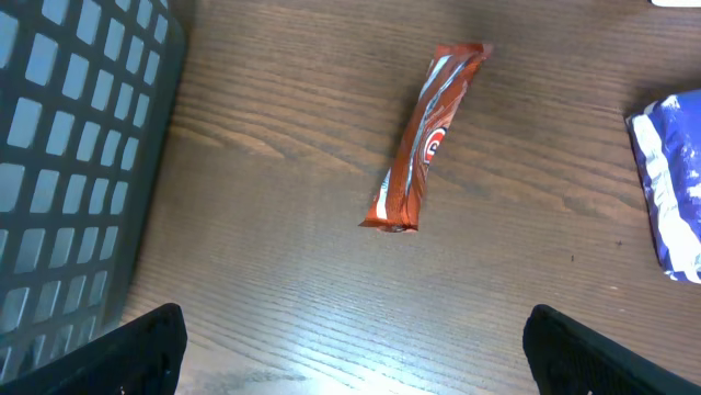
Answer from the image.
How far does the orange-brown bar at (392, 214) sit to either side of the jaws? Reply in plain English.
Answer: Estimate: 0.030 meters right.
Gripper needs to go left or right to reach the red-blue-white foil pack at (665, 127)? Reply in plain English.
Answer: Confirmed: right.
by how far is the red-blue-white foil pack at (665, 127) above or below the gripper axis in the wrist cam image
Reply in plain English.
Answer: A correction of 0.002 meters up.
how far do the fingers have to go forward to get to the orange-brown bar at (392, 214)
Reply in plain English.
Answer: Roughly 0.165 meters.
